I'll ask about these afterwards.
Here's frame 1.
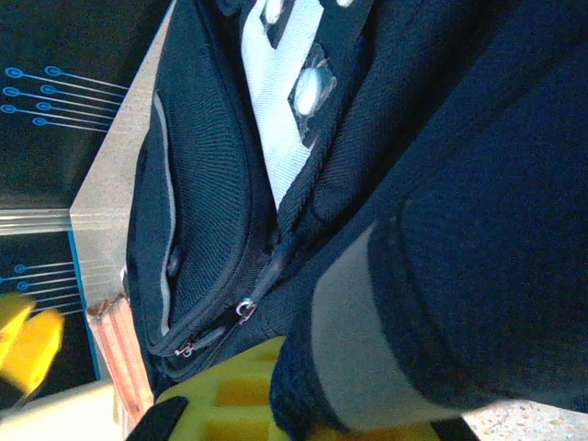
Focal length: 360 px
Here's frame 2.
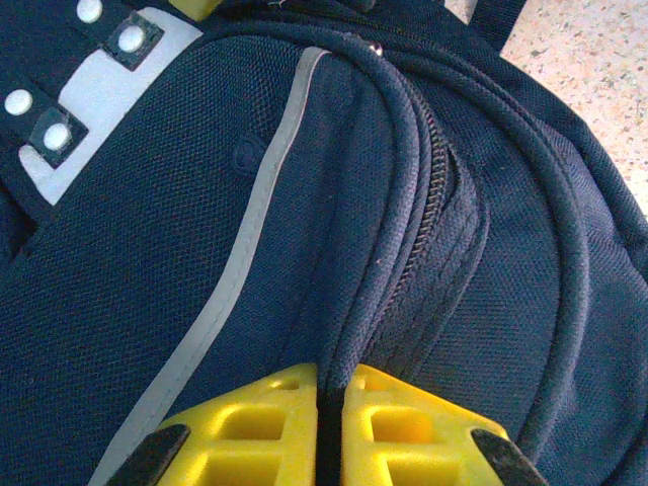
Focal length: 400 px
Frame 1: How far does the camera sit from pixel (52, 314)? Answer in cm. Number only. 31.9
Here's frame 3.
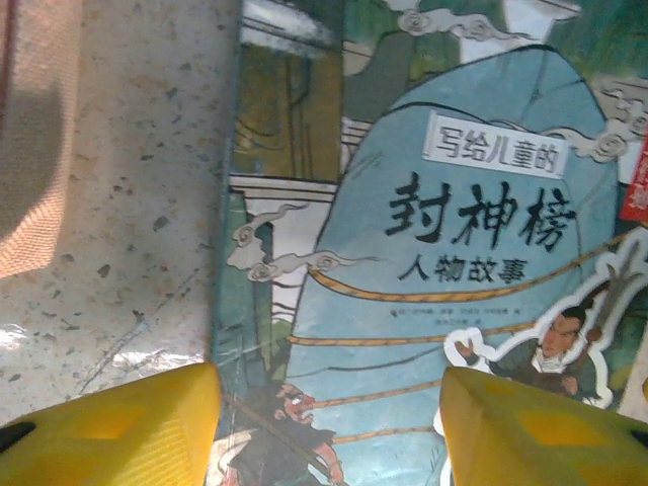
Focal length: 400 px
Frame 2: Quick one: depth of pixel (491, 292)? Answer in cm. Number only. 11.2
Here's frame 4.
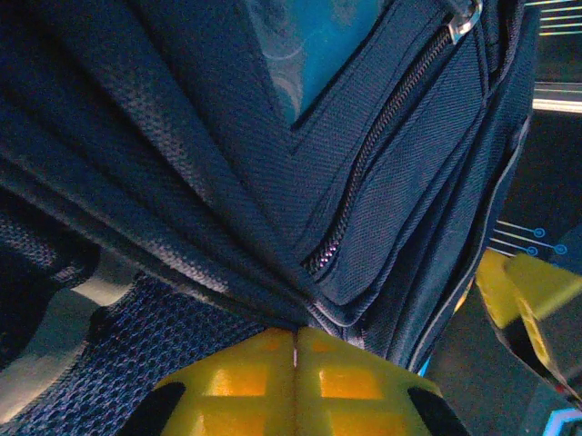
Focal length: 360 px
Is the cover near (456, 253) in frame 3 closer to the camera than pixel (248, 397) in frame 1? No
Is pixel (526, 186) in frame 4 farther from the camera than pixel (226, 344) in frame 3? Yes
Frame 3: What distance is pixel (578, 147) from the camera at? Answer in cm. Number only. 13.4
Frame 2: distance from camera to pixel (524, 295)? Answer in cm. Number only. 11.2
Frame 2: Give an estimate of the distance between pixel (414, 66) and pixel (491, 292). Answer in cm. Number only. 8.5
